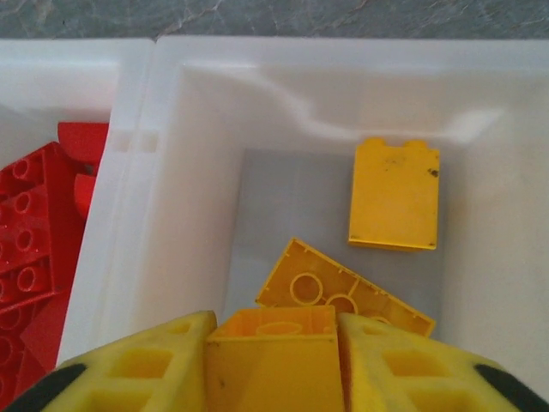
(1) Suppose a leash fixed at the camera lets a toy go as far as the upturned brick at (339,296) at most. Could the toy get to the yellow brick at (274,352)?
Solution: yes
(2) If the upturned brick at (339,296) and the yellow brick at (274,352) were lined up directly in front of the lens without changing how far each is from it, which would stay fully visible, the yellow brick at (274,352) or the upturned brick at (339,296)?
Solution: the yellow brick
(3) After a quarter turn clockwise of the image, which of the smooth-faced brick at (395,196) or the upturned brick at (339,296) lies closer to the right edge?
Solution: the smooth-faced brick
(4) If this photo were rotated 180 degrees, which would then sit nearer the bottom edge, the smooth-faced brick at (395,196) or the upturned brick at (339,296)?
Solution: the smooth-faced brick
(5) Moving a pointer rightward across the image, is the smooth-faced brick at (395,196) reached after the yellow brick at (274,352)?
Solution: yes
